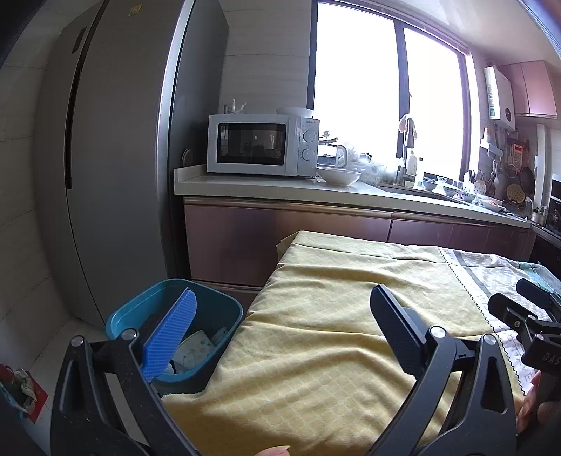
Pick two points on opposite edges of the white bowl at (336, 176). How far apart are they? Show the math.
Real size ~ 15.5 cm
Opposite edges: (319, 175), (358, 179)
Size in pixels = sqrt((358 - 319)**2 + (179 - 175)**2) = 39 px
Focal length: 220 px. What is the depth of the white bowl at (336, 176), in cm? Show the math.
Distance = focal length * real size / size in pixels = 220 * 15.5 / 39 = 87.4 cm
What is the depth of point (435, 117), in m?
1.190
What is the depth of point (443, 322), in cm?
22.0
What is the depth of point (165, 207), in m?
0.621
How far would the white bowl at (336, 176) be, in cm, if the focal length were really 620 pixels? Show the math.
Distance = focal length * real size / size in pixels = 620 * 15.5 / 39 = 246.4 cm
